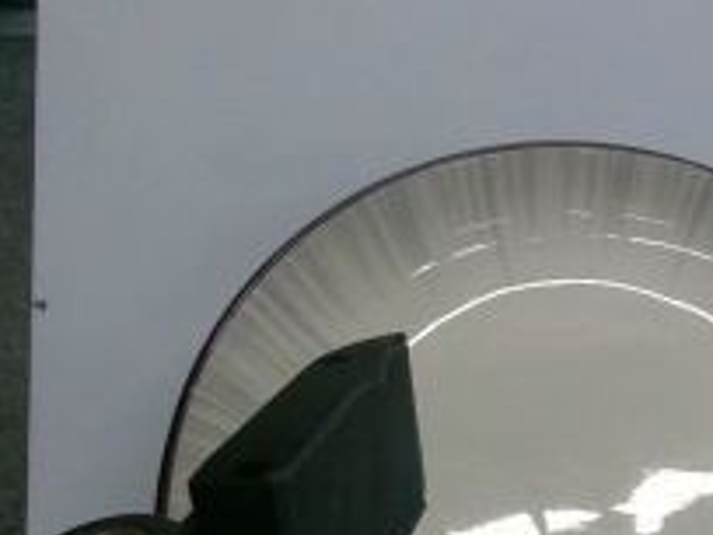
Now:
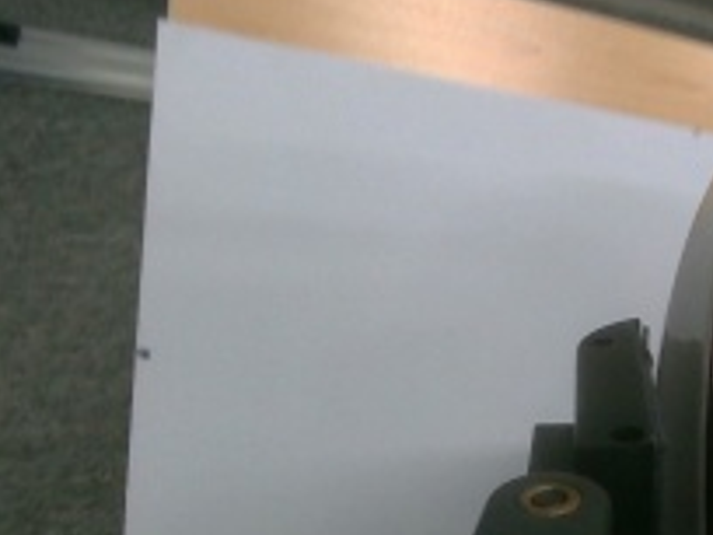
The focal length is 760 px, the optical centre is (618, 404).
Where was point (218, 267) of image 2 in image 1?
[117, 201]
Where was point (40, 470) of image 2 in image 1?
hidden
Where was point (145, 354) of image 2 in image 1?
[41, 306]
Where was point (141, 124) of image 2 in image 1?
hidden
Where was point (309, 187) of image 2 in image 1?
[214, 100]
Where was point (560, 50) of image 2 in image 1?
out of view
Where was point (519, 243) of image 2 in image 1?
[457, 131]
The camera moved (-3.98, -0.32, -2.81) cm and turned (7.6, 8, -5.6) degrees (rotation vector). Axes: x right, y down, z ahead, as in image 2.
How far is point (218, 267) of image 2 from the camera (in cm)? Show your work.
Same point in image 1: (117, 201)
Lens distortion: small
With the camera's turn undone = (117, 201) rotated by (-7.6, -8, 5.6) degrees = (-11, 234)
Shift in x = -11 - 218 = -229 px
Pixels from centre = -11 - 618 = -629 px
Depth = (focal length · move right - pixels from centre · move ahead) / shift = (760 · (-3.98) - (-629) · (-2.81)) / (-229) = (-3024.8 - 1767.49) / (-229) = -4792.29 / (-229) = 20.9 cm
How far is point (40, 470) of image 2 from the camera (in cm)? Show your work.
Same point in image 1: hidden, so can't triangulate
Depth ≈ 74.7 cm
